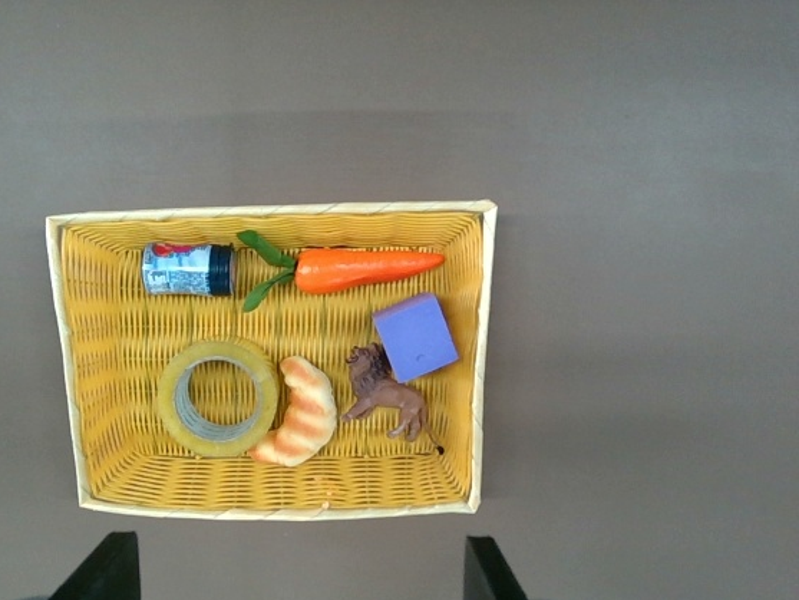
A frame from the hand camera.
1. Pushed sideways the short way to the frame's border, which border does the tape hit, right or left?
Left.
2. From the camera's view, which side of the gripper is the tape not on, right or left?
Right.
